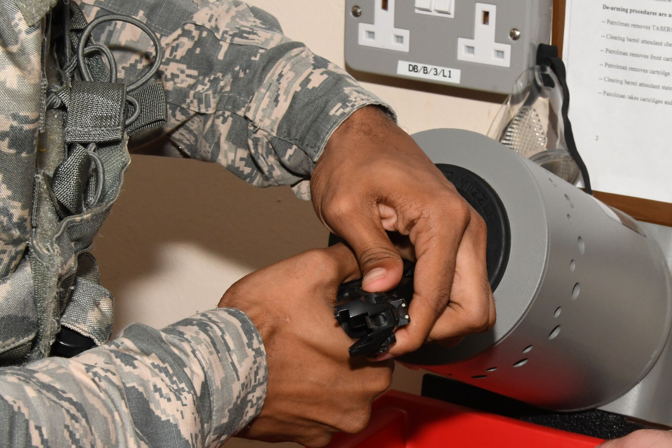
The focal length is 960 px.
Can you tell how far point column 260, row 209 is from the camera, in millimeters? Depth: 860 mm.
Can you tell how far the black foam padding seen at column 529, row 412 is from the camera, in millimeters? Depth: 670 mm.
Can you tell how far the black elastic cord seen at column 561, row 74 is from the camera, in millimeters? Depth: 677 mm.
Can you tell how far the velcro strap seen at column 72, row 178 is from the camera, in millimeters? Depth: 510 mm.
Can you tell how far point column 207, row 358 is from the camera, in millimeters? Depth: 458 mm.
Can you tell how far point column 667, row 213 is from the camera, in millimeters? Depth: 682 mm.
